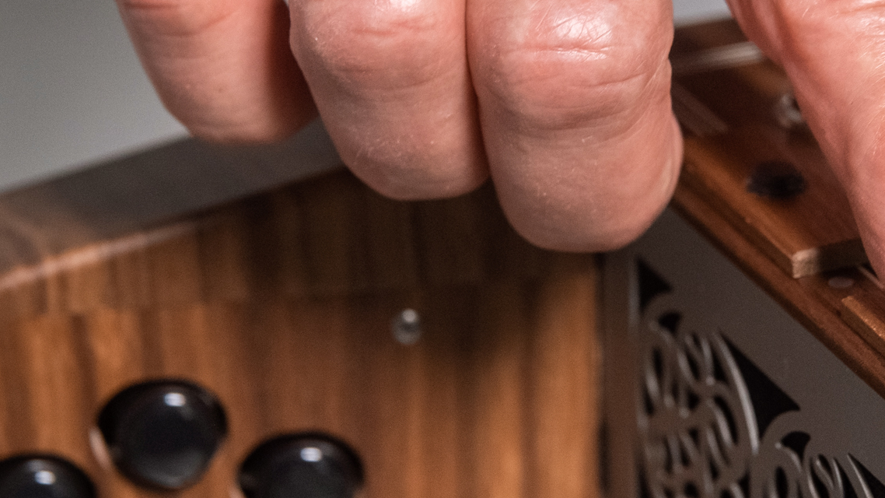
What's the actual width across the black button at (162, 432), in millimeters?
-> 15 millimeters
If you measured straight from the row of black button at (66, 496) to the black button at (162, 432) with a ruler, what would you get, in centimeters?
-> 1.4 centimeters
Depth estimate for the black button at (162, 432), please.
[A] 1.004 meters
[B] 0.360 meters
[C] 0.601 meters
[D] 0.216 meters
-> B
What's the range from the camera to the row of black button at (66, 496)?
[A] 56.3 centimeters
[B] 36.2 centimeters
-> B
